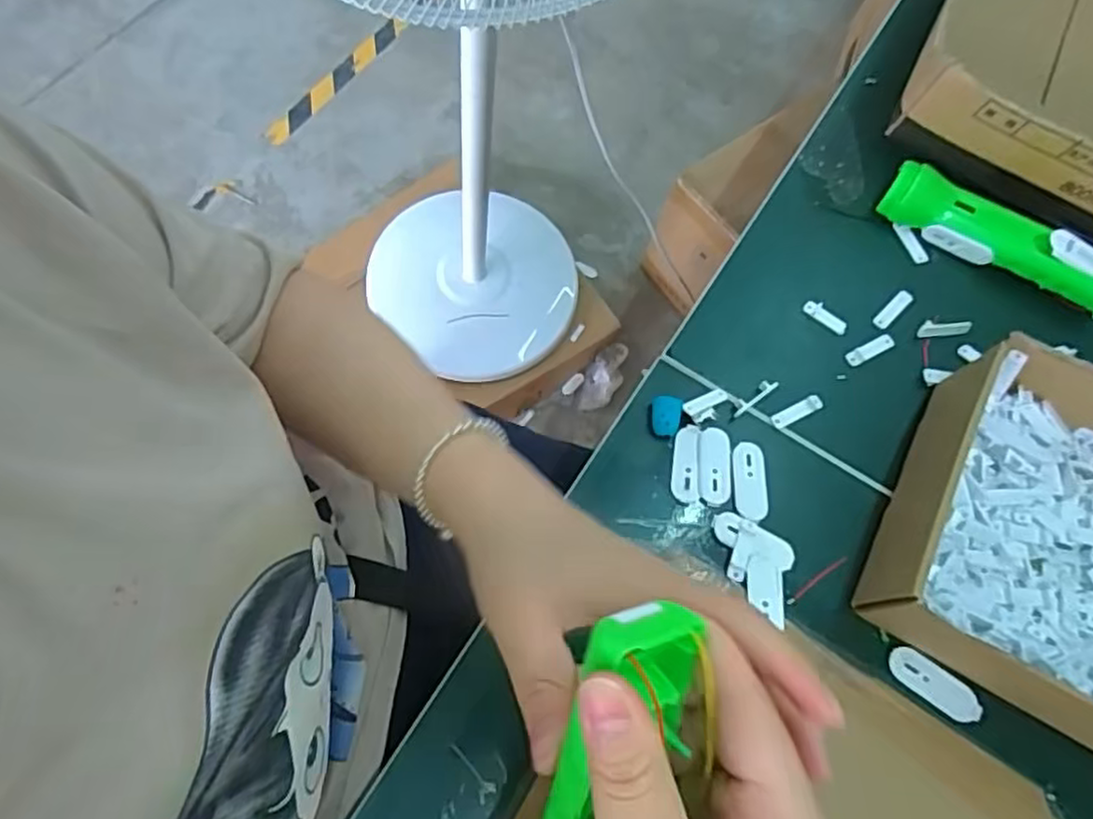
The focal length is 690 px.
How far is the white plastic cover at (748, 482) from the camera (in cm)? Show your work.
Edge pixels: (747, 441), (751, 521)
Actual size: about 5.0 cm
Apparent size = sqrt((751 - 747)^2 + (521 - 441)^2) = 80 px
Depth = focal length * actual size / apparent size = 690 * 5.0 / 80 = 43.1 cm
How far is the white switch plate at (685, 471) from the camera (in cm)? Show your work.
Edge pixels: (687, 425), (684, 506)
Actual size: about 5.1 cm
Apparent size = sqrt((687 - 684)^2 + (506 - 425)^2) = 81 px
Depth = focal length * actual size / apparent size = 690 * 5.1 / 81 = 43.4 cm
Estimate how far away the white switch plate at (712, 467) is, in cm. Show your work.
Edge pixels: (714, 427), (714, 508)
Actual size: about 5.1 cm
Apparent size = 508 - 427 = 81 px
Depth = focal length * actual size / apparent size = 690 * 5.1 / 81 = 43.4 cm
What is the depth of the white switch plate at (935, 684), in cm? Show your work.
Edge pixels: (887, 655), (981, 719)
Actual size: about 6.4 cm
Apparent size = sqrt((981 - 887)^2 + (719 - 655)^2) = 114 px
Depth = focal length * actual size / apparent size = 690 * 6.4 / 114 = 38.7 cm
